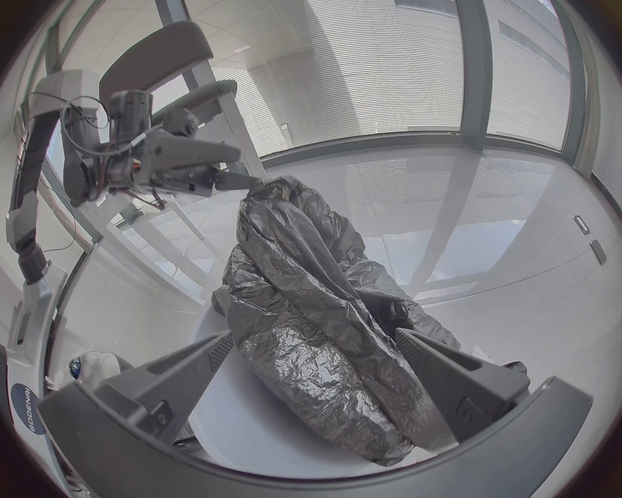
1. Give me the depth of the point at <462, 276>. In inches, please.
Close to 13.0in.
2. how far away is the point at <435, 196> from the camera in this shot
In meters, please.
The camera is 0.519m from the point at <435, 196>.
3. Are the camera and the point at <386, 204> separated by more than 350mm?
yes
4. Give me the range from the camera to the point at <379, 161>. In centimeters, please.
75.4cm.
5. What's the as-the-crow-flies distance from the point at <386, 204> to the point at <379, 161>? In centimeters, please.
Around 35.2cm.
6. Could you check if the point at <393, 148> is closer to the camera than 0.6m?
no
